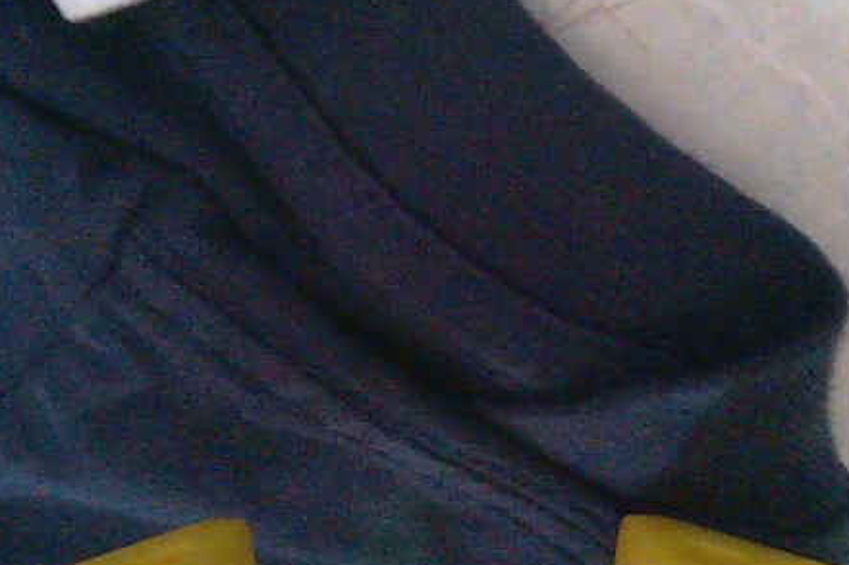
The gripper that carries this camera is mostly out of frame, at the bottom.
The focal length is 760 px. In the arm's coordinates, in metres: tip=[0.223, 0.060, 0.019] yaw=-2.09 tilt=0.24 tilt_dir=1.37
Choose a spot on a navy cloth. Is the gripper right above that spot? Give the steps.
Navy cloth: pixel (286, 245)
Going straight down, the gripper lands at: (440, 531)
Offset right in the picture ≈ -0.017 m
Offset up in the picture ≈ 0.038 m
Picture right, in the arm's axes = (cos(yaw), sin(yaw)) = (cos(-2.09), sin(-2.09)) = (-0.496, -0.868)
Picture up, in the arm's axes = (-sin(yaw), cos(yaw)) = (0.868, -0.496)
Move = offset right × picture right + offset up × picture up = -0.017 × (-0.496, -0.868) + 0.038 × (0.868, -0.496) = (0.041, -0.004) m
New position = tip + move = (0.223, 0.060) + (0.041, -0.004) = (0.264, 0.056) m
Distance to move = √(0.041² + (-0.004)²) = 0.041 m
Lined up (within 0.02 m)? 0.041 ≥ 0.02, so no
